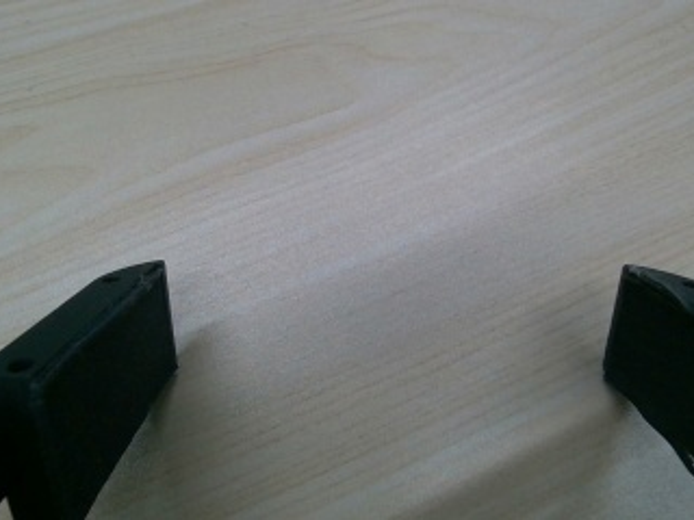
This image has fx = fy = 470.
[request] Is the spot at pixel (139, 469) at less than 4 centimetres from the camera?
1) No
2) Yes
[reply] 1
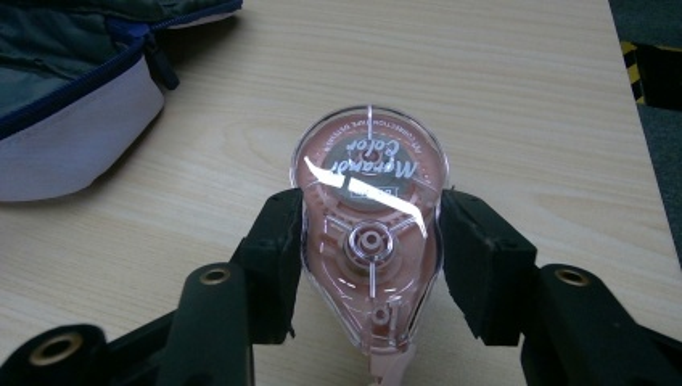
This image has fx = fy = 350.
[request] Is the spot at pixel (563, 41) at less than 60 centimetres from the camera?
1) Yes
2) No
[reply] 1
